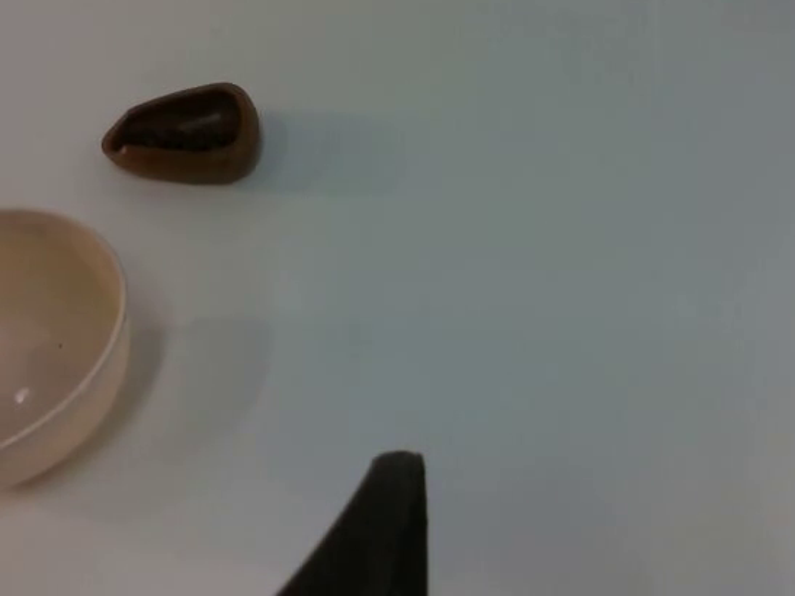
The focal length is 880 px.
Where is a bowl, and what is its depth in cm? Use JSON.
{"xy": [51, 340], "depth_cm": 47.0}
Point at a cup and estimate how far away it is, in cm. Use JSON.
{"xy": [185, 135], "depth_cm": 55.1}
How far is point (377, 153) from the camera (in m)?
0.564
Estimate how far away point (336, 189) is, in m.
0.544
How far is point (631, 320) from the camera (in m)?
0.471
